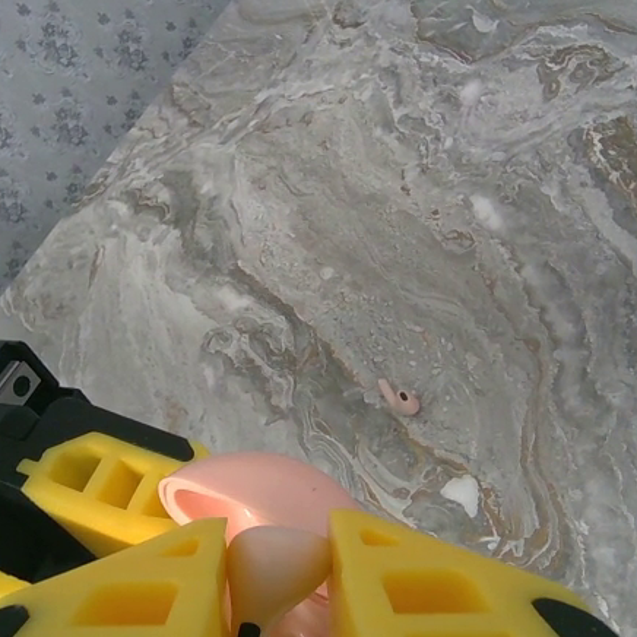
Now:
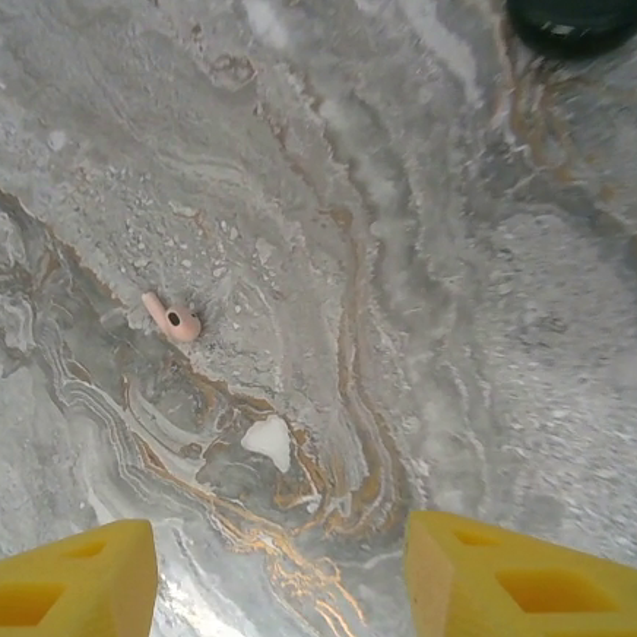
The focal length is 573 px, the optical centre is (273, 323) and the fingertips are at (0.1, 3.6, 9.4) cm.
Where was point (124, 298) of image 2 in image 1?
[363, 381]
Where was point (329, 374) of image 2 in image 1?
[513, 451]
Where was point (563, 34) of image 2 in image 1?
out of view
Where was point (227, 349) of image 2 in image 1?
[436, 425]
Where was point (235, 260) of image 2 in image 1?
[449, 365]
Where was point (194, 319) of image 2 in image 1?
[416, 400]
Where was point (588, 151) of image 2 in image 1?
out of view
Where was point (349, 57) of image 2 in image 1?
[546, 239]
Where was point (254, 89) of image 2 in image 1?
[474, 254]
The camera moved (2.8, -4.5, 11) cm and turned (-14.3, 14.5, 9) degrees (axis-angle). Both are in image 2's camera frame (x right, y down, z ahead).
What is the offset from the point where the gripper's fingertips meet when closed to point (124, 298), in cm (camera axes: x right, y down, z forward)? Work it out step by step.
In image 1: (363, 381)
Lens distortion: small
Corrected for the turn = (363, 381) rotated by (14.3, -14.5, -9) degrees = (214, 234)
Parallax in x = 214 - 124 = 90 px
Pixels from centre = 214 - 273 = -59 px
Depth = (focal length · move right - pixels from centre · move ahead) / parallax = (573 · 2.8 - (-59) · 11) / 90 = (1604.4 - (-649)) / 90 = 2253.4 / 90 = 25.0 cm
Right of the camera = (x - centre x) · depth / focal length = (124 - 273) · 25.0 / 573 = -6.5 cm
Down from the camera = (y - centre y) · depth / focal length = (298 - 323) · 25.0 / 573 = -1.1 cm
From the fingertips = (right, down, depth) - fingertips = (-6.5, -1.1, 25.0) - (0.1, 3.6, 9.4) = (-6.6, -4.7, 15.6) cm
Between the fingers? no
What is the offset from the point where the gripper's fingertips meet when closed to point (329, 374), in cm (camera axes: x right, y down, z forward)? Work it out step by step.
In image 1: (513, 451)
Lens distortion: small
Corrected for the turn = (513, 451) rotated by (14.3, -14.5, -9) degrees = (358, 277)
Parallax in y = 277 - 374 = -97 px
Pixels from centre = 277 - 323 = -46 px
Depth = (focal length · move down - pixels from centre · move ahead) / parallax = (573 · (-4.5) - (-46) · 11) / (-97) = (-2578.5 - (-506)) / (-97) = -2072.5 / (-97) = 21.4 cm
Right of the camera = (x - centre x) · depth / focal length = (329 - 273) · 21.4 / 573 = 2.1 cm
Down from the camera = (y - centre y) · depth / focal length = (374 - 323) · 21.4 / 573 = 1.9 cm
From the fingertips = (right, down, depth) - fingertips = (2.1, 1.9, 21.4) - (0.1, 3.6, 9.4) = (2.0, -1.7, 12.0) cm
Between the fingers? no
